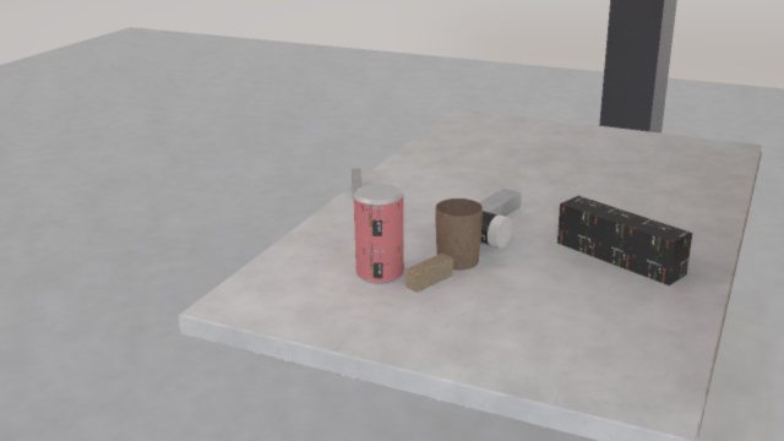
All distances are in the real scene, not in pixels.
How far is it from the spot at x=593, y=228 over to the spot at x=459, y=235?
195 mm.

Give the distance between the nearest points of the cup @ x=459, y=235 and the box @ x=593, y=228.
126 mm.

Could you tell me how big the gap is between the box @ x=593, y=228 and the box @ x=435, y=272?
188 mm.

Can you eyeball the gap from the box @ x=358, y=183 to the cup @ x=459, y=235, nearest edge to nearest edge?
247 mm.

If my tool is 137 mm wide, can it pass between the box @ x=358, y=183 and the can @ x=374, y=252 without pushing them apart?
Yes.

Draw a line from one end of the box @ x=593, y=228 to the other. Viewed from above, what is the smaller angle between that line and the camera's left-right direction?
47°.

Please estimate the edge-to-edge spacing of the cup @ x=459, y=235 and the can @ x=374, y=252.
51 mm.

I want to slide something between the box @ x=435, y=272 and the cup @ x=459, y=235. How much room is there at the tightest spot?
9 mm.

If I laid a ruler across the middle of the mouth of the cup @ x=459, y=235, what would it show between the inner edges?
61 mm.

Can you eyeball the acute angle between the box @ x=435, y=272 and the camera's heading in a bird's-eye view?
47°.

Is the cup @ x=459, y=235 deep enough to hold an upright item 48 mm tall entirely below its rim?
Yes.

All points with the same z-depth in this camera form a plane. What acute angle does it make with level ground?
66°.

